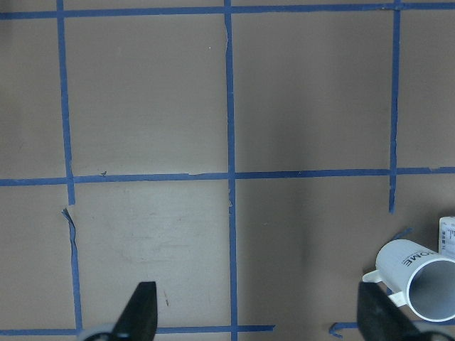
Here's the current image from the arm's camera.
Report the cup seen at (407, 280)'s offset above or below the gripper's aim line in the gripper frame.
10.6 cm down
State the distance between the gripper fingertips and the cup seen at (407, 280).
About 33.9 cm
